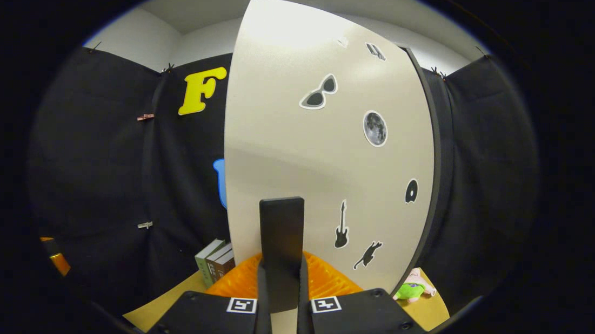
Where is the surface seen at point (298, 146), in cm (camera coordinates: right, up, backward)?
(0.1, 2.2, -16.0)

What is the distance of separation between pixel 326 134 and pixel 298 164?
1.74 inches

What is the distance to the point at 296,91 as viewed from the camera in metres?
0.162

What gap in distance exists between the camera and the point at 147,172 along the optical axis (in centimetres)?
71.0

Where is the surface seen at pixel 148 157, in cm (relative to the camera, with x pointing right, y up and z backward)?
(-83.3, 7.6, -71.2)

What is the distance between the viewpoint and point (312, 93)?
16.4 cm

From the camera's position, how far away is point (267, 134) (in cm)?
15.3

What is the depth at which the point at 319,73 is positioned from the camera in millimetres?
166

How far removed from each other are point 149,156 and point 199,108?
424 millimetres

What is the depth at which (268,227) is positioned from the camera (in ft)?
0.354

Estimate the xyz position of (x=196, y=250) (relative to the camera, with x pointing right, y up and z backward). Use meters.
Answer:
(-0.589, -0.558, -0.790)

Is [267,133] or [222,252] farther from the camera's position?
[222,252]

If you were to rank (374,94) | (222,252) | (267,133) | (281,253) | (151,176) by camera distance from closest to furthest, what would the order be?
(281,253)
(267,133)
(374,94)
(222,252)
(151,176)

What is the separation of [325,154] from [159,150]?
3.216 feet

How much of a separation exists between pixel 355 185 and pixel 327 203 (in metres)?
0.038

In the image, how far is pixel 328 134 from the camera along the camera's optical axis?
166 mm

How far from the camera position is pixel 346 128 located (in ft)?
0.559

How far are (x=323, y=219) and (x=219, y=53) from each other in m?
1.186

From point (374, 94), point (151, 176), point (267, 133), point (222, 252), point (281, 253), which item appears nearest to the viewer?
point (281, 253)

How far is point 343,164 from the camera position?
170 mm

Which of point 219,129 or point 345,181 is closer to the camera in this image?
point 345,181

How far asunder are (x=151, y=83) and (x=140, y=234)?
43.41 inches

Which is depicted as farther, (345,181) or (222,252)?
(222,252)
